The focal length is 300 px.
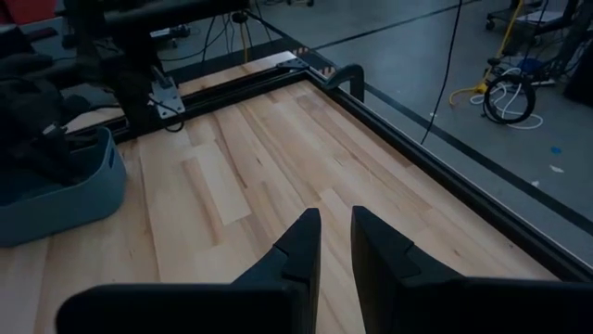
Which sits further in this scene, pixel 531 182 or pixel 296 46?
pixel 296 46

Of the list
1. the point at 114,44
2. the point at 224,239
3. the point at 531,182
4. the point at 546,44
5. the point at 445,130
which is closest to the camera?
the point at 224,239

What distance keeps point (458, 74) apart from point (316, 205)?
7.655 feet

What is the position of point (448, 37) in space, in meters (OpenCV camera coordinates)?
(1.402, -1.213, 2.788)

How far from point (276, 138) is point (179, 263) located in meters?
0.267

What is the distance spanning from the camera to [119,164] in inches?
18.64

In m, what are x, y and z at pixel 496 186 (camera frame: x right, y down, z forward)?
(0.963, 0.087, 1.458)

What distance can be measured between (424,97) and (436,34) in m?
1.175

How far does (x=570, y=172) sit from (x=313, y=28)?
272.8cm

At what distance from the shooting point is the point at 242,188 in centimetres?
46.1

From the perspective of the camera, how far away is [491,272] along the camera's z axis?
0.327 m

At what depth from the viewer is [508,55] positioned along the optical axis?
2208 mm

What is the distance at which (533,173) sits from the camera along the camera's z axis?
1490 mm

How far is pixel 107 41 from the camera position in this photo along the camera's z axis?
50.2 cm

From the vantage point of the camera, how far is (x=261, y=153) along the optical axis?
520mm

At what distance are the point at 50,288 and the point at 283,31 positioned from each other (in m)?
3.490

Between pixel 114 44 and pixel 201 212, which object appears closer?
pixel 201 212

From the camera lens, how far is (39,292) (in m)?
0.367

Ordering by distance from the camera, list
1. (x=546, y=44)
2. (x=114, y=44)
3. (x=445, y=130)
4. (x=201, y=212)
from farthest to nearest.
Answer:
(x=546, y=44) > (x=445, y=130) > (x=114, y=44) > (x=201, y=212)

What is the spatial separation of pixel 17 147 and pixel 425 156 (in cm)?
55.3

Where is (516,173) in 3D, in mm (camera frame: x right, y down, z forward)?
(1096, 25, 1502)

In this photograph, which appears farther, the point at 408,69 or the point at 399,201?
the point at 408,69

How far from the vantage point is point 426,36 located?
2845 mm
